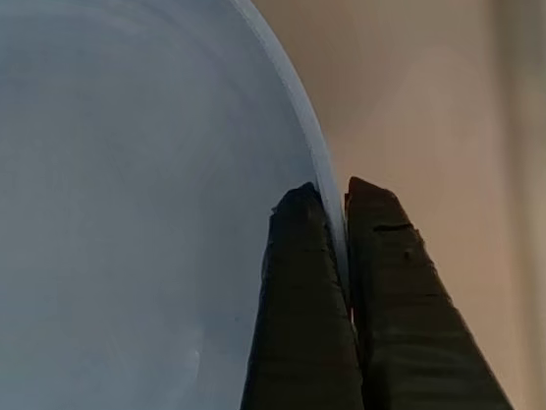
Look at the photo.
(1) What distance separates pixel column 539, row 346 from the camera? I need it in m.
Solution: The distance from the camera to pixel column 539, row 346 comes out to 0.329 m.
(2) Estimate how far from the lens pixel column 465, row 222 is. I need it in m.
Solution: From the look of it, pixel column 465, row 222 is 0.334 m from the camera.
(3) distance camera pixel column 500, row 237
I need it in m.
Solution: Pixel column 500, row 237 lies at roughly 0.323 m from the camera.
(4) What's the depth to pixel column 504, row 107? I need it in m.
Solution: The range from the camera to pixel column 504, row 107 is 0.300 m.
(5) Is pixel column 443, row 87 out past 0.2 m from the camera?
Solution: yes
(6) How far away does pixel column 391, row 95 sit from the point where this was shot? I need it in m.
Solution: The distance from the camera to pixel column 391, row 95 is 0.340 m.
